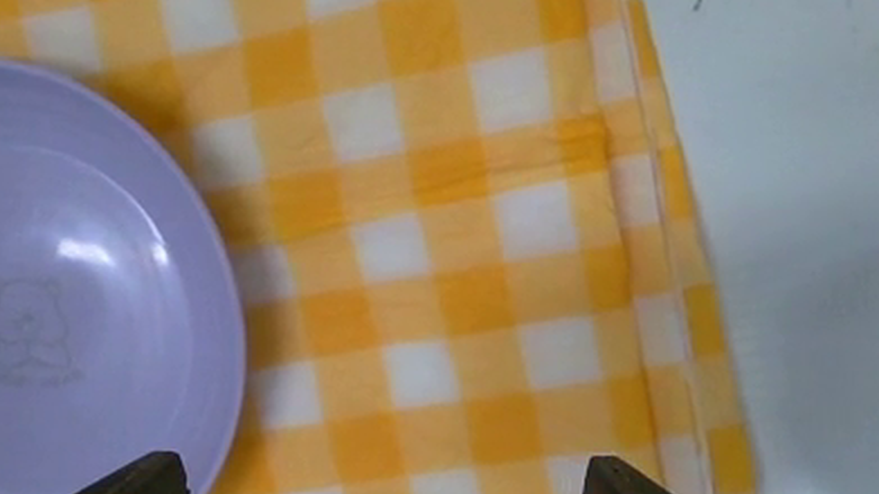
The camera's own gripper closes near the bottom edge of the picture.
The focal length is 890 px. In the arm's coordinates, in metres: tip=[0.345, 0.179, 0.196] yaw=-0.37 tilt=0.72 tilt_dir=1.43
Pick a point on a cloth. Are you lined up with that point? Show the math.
Cloth: at (419, 169)
Spot straight below the gripper: (497, 337)
Error right in the picture ≈ -0.028 m
Error up in the picture ≈ 0.059 m
Picture right, in the arm's axes = (cos(yaw), sin(yaw)) = (cos(-0.37), sin(-0.37)) = (0.932, -0.362)
Picture up, in the arm's axes = (-sin(yaw), cos(yaw)) = (0.362, 0.932)
Move = error right × picture right + error up × picture up = -0.028 × (0.932, -0.362) + 0.059 × (0.362, 0.932) = (-0.005, 0.065) m
Target = tip + move = (0.345, 0.179) + (-0.005, 0.065) = (0.340, 0.244) m
Length of the move = √((-0.005)² + 0.065²) = 0.065 m
Lined up (within 0.02 m)? 0.065 ≥ 0.02, so no
